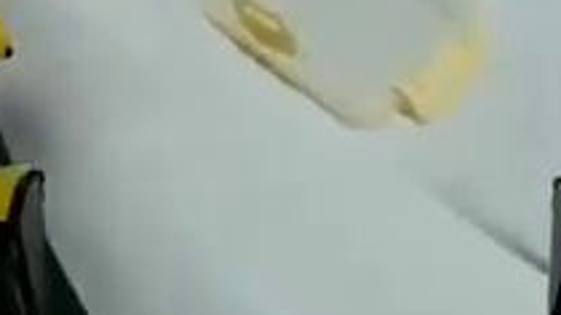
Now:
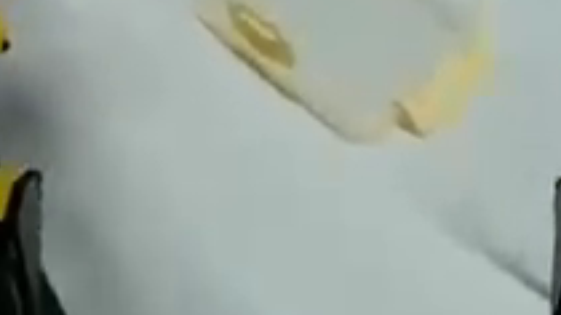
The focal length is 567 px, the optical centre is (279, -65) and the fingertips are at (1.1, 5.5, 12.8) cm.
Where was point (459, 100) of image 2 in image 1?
[457, 88]
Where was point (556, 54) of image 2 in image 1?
[552, 45]
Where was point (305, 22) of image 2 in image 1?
[307, 17]
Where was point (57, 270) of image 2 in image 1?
[71, 267]
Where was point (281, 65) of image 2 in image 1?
[284, 55]
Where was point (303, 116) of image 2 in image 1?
[306, 104]
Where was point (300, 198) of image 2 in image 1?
[305, 183]
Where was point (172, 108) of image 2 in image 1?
[178, 101]
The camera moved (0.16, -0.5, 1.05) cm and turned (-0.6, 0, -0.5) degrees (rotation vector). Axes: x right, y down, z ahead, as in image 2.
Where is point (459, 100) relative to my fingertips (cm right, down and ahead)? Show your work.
Same point in image 1: (457, 88)
Lens distortion: too large to triangulate
Depth by eye ≈ 27.2 cm
Right of the camera ≈ 9.2 cm
Down from the camera ≈ 8.5 cm
From the fingertips = (right, down, depth) - fingertips = (9.2, 8.5, 27.2) - (1.1, 5.5, 12.8) = (8.1, 3.0, 14.4) cm
Between the fingers? no
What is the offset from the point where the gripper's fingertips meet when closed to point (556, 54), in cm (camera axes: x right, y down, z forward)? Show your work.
Same point in image 1: (552, 45)
Lens distortion: too large to triangulate
Depth by eye ≈ 28.1 cm
Right of the camera ≈ 15.3 cm
Down from the camera ≈ 6.6 cm
From the fingertips = (right, down, depth) - fingertips = (15.3, 6.6, 28.1) - (1.1, 5.5, 12.8) = (14.2, 1.1, 15.3) cm
Between the fingers? no
